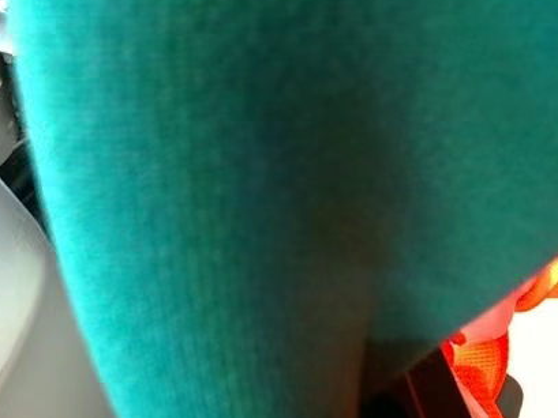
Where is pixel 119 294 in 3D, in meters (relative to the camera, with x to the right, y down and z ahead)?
(-0.016, 0.009, 0.052)

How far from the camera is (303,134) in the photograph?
0.180ft

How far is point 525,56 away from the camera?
5.8cm

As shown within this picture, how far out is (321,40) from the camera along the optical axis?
0.05 m

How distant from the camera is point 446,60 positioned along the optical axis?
5.6 centimetres

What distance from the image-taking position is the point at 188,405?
0.06 meters

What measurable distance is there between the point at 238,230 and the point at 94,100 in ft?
0.06

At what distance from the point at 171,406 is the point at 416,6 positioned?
0.05 m

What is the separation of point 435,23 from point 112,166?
1.38 inches

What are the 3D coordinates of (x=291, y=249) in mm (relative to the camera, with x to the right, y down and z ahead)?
(1, 4, 58)

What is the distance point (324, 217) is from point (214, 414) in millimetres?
23

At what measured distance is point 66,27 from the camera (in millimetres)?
47

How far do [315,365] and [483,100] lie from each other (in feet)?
0.11

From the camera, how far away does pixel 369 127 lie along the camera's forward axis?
0.06 metres

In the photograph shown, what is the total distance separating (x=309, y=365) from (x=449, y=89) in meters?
0.03

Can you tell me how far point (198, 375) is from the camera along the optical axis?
0.178 ft

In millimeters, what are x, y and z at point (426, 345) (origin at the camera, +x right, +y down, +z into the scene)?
(18, 17, 69)

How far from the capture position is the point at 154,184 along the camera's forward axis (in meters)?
0.05
